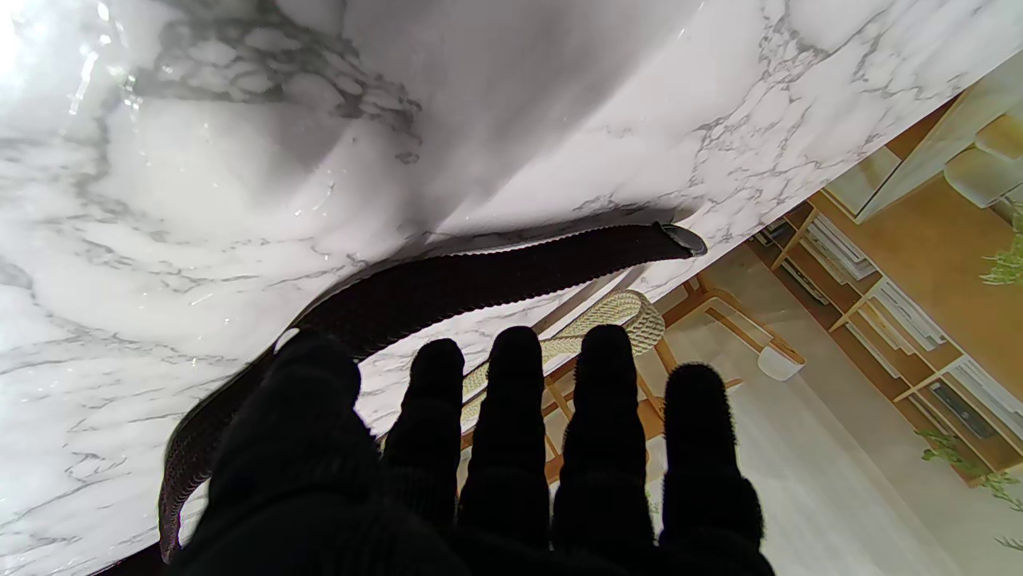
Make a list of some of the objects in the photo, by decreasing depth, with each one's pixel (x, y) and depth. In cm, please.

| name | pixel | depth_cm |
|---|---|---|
| wooden bookshelf | [933, 244] | 58.6 |
| wooden bookshelf | [889, 357] | 56.4 |
| green plant | [944, 447] | 51.5 |
| beige woven belt | [644, 326] | 32.2 |
| black woven belt | [372, 314] | 17.3 |

